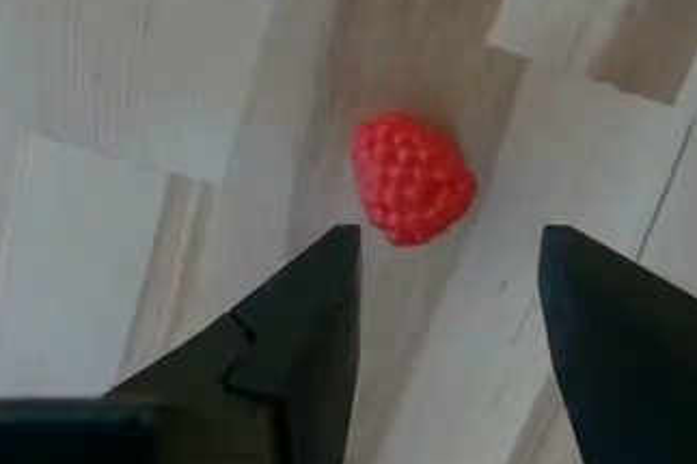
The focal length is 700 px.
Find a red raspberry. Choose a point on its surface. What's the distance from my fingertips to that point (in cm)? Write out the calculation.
Where the fingertips would meet: pixel (465, 263), depth ≈ 11.0 cm
Red raspberry: pixel (417, 180), depth ≈ 14.1 cm
Forward = object depth - fingertip depth = 14.1 - 11.0 = 3.1 cm
Right of the fingertips ≈ -0.7 cm
Down from the fingertips ≈ -1.1 cm
Straight-line distance = √(forward² + right² + down²) = √(3.1² + (-0.7)² + (-1.1)²) = 3.4 cm
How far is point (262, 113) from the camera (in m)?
0.147
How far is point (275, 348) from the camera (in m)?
0.067
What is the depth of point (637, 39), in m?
0.146
